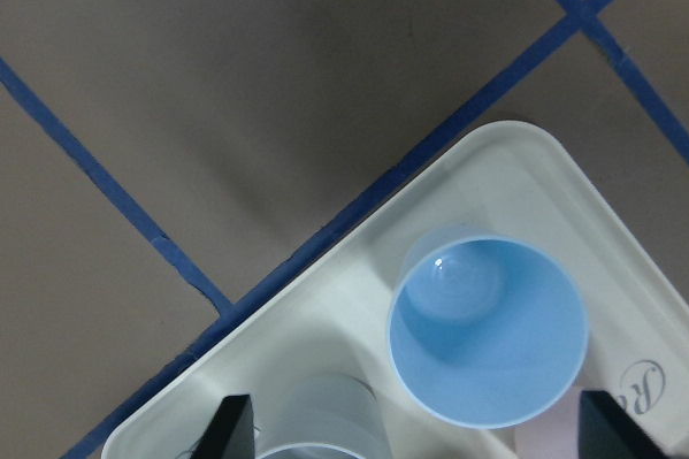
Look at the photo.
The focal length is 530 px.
fingertips to the cup @ [326, 441] under 3 cm? Answer: no
